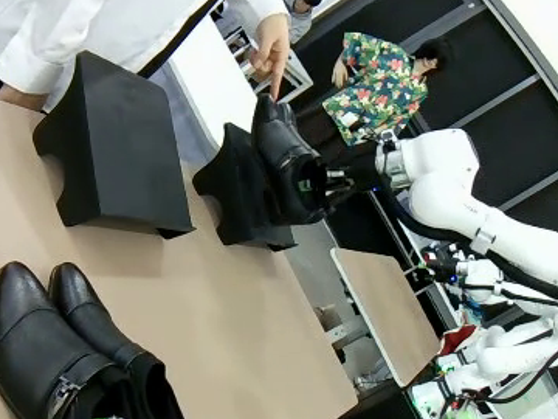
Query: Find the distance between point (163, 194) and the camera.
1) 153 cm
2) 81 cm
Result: 2) 81 cm
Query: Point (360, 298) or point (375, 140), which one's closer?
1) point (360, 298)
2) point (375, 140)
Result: 2) point (375, 140)
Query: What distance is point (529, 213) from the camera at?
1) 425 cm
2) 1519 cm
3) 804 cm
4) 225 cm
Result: 1) 425 cm
